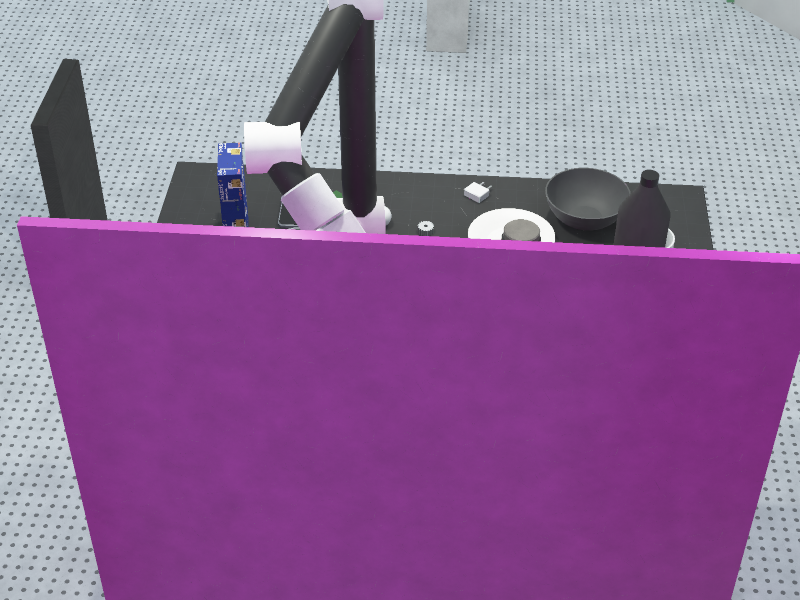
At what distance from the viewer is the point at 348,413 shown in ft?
6.777

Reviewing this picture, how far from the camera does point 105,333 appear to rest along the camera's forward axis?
6.529 ft

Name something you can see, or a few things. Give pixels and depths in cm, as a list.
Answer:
- bowl (586, 197): 268.3 cm
- plug (477, 192): 268.5 cm

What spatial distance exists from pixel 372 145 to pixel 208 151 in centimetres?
227.5

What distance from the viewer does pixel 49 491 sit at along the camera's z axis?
3.345 m

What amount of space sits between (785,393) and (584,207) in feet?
2.615

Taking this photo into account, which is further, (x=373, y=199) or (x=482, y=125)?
(x=482, y=125)

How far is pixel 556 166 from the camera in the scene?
437.6 centimetres

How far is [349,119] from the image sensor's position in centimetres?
220.3

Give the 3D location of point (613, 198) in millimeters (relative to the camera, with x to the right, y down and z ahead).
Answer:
(421, -200, 2659)

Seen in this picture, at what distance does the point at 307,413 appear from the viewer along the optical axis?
207.2cm

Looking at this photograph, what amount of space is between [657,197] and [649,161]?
86.66 inches

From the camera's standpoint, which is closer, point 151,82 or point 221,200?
point 221,200

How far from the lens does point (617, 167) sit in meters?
4.373

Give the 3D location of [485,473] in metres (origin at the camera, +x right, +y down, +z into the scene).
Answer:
(0.135, 0.275, 2.134)

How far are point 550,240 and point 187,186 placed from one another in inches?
29.26

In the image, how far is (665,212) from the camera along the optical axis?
226.6cm

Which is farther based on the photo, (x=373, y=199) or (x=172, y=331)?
(x=373, y=199)
